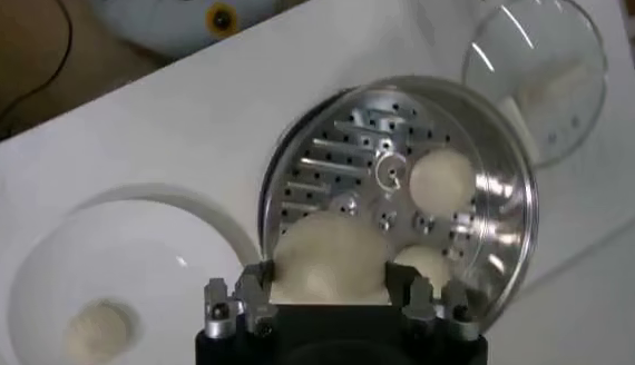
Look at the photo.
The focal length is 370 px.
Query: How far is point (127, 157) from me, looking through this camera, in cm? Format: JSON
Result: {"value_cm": 49.0}
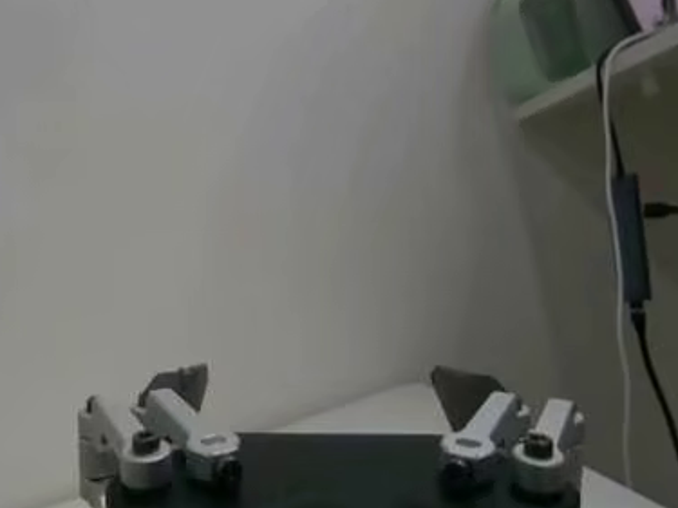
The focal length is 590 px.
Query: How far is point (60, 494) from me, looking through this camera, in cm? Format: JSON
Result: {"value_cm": 62.3}
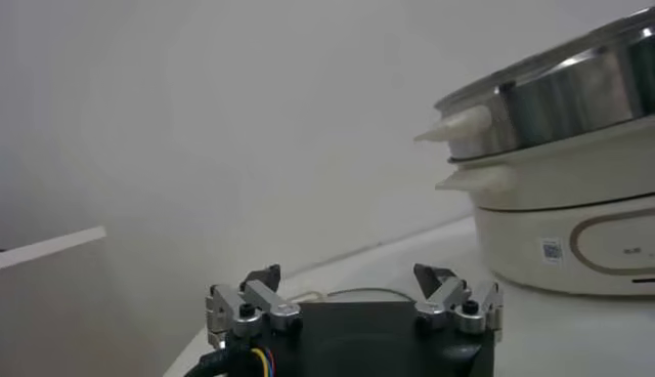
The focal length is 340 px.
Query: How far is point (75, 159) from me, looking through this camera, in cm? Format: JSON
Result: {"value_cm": 70.6}
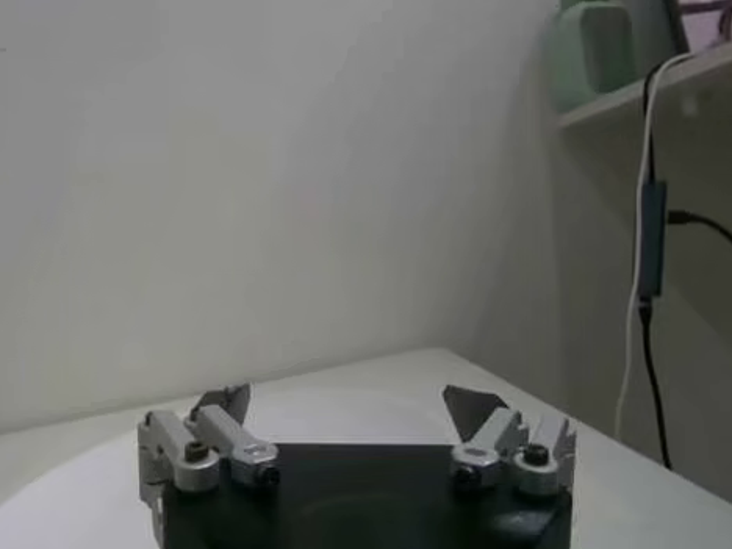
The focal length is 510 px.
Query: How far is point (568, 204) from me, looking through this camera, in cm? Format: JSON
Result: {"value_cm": 79.4}
